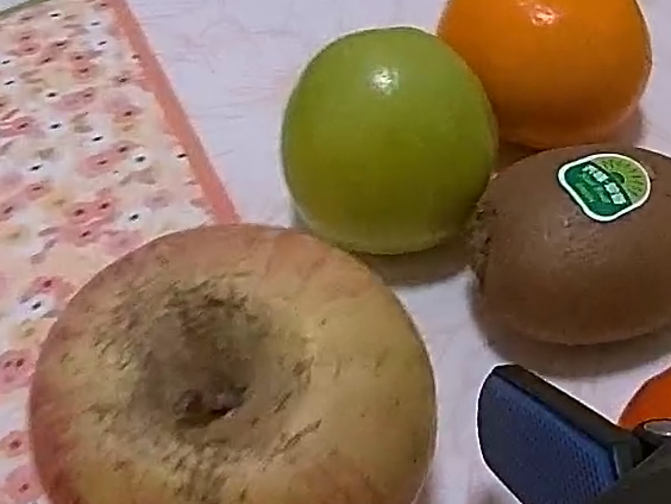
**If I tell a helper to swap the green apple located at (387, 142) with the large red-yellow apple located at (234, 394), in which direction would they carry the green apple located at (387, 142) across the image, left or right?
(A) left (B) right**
A

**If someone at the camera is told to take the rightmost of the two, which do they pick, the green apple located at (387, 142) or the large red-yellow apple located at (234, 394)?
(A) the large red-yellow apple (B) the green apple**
B

